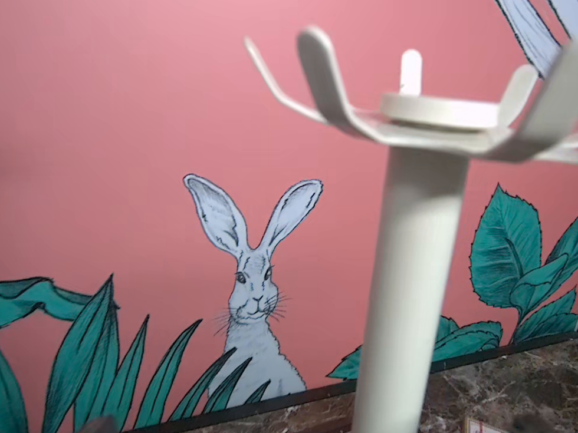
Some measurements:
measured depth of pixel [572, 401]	22.3 inches
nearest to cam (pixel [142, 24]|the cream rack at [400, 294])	The cream rack at [400, 294]
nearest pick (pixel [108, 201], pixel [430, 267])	Pixel [430, 267]
